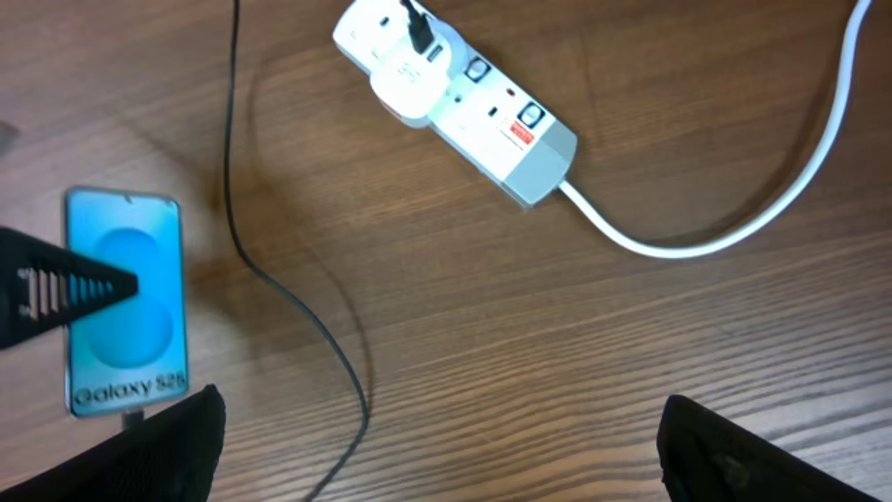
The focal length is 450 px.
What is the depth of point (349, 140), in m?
0.368
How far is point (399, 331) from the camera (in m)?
0.363
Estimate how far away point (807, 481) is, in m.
0.060
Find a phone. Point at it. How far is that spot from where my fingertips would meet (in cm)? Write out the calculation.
Where the fingertips would meet: pixel (440, 415), depth ≈ 9.5 cm
Phone: pixel (128, 357), depth ≈ 29.1 cm
Forward = object depth - fingertip depth = 29.1 - 9.5 = 19.6 cm
Right of the fingertips ≈ -20.3 cm
Down from the fingertips ≈ 3.5 cm
Total distance = sqrt(forward^2 + right^2 + down^2) = sqrt(19.6^2 + (-20.3)^2 + 3.5^2) = 28.4 cm
